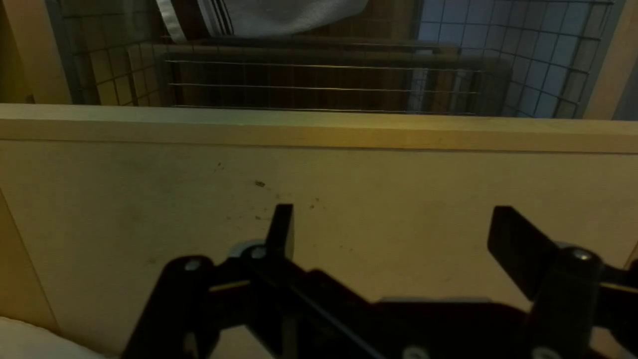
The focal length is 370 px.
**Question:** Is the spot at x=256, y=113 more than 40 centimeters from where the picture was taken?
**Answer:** no

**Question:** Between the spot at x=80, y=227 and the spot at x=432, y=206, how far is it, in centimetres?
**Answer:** 27.6 centimeters

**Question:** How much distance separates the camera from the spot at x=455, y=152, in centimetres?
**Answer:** 26.8 centimeters

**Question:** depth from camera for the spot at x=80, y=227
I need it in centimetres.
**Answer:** 28.5 centimeters

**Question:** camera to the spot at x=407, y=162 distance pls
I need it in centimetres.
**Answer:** 27.0 centimeters

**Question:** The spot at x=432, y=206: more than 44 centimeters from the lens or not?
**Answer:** no

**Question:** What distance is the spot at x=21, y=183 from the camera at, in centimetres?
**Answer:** 26.6 centimeters

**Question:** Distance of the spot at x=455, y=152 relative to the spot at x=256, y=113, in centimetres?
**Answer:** 14.9 centimeters

